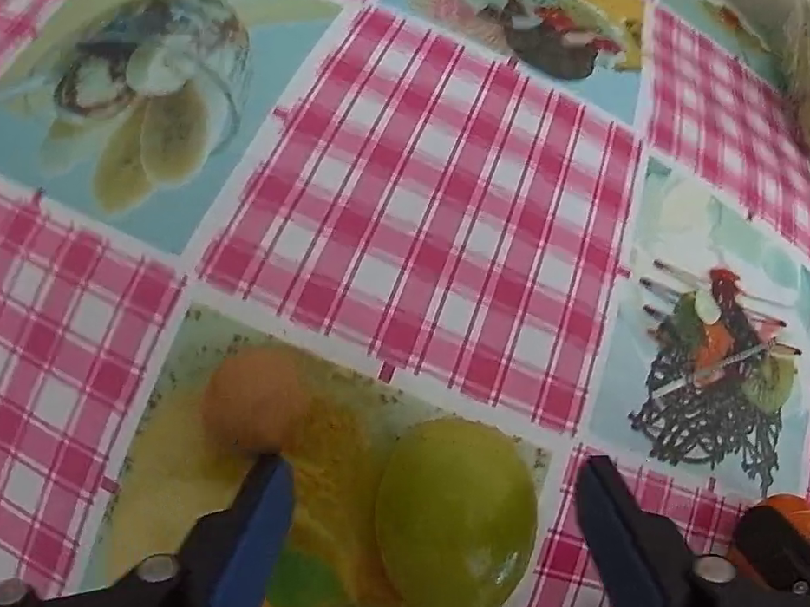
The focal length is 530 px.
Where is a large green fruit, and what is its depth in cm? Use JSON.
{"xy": [457, 522], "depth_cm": 11.0}
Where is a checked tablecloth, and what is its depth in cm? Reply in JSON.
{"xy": [434, 184], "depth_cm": 16.8}
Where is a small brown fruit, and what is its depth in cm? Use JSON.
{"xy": [256, 401], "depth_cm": 11.9}
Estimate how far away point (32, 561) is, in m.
0.106
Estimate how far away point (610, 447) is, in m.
0.161
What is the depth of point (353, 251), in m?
0.155
